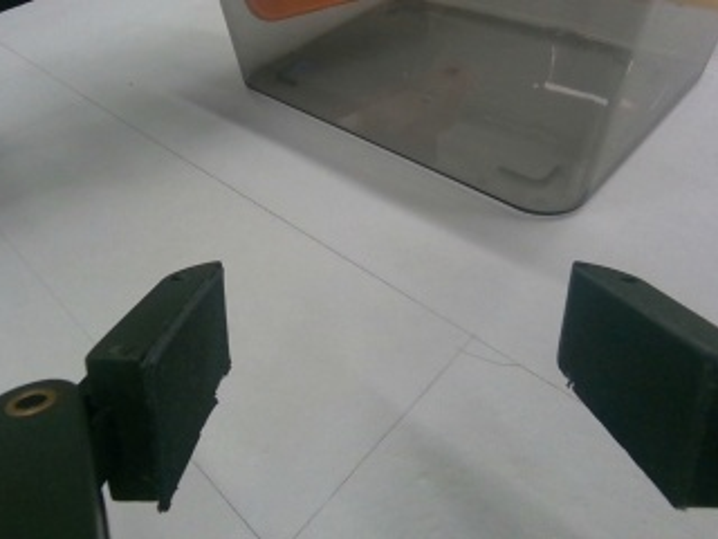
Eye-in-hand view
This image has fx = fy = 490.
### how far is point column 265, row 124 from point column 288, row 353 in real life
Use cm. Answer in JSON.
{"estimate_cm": 15.5}

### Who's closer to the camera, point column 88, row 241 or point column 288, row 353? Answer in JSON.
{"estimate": "point column 288, row 353"}

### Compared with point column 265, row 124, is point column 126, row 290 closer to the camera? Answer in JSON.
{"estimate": true}

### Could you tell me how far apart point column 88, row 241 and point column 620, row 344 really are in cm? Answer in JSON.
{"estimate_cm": 22.4}

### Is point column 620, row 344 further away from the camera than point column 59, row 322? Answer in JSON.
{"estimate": false}

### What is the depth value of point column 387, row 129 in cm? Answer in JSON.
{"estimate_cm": 23.8}

